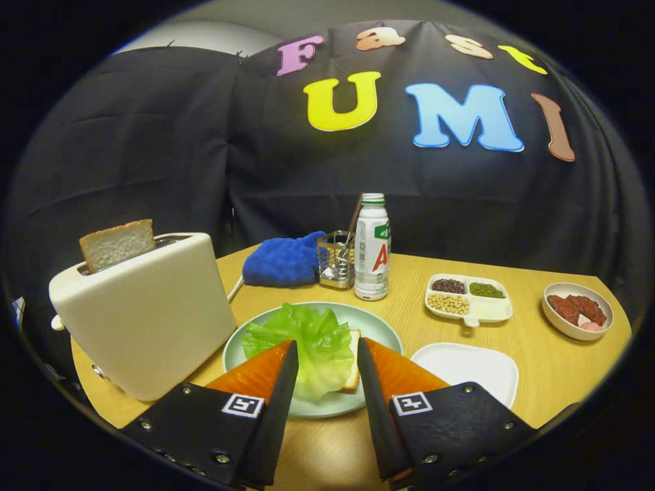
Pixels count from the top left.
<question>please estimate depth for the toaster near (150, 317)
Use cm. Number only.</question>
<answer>15.3</answer>
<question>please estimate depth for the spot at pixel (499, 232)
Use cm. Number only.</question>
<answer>52.4</answer>
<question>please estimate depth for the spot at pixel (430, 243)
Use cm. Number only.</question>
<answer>64.9</answer>
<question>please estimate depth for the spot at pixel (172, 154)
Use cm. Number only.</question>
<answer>72.6</answer>
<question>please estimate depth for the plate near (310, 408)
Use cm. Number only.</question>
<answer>15.0</answer>
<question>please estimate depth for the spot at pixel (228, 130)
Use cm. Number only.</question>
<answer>92.9</answer>
